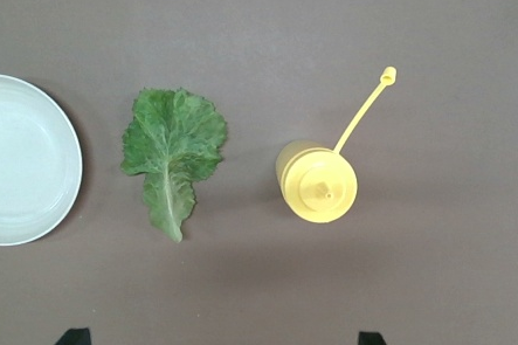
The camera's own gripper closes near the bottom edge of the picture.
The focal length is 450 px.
How far would my fingertips travel in a straight line to get to the yellow squeeze bottle? Answer in a sentence. Answer: Right now, the yellow squeeze bottle is 22.3 centimeters from the gripper tips.
How much space is there between your fingertips and the leaf? Answer in a sentence. Answer: Distance from the claw tips to the leaf is estimated at 38.5 centimeters.
